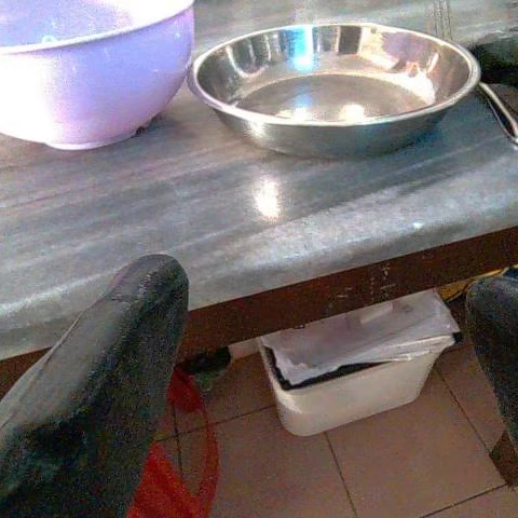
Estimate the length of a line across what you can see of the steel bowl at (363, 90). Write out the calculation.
Actual span ~ 14.0 cm
Endpoints: (192, 90), (471, 90)
Apparent span = 471 - 192 = 279 px
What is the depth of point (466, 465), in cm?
79.3
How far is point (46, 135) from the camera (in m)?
0.22
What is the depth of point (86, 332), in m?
0.07
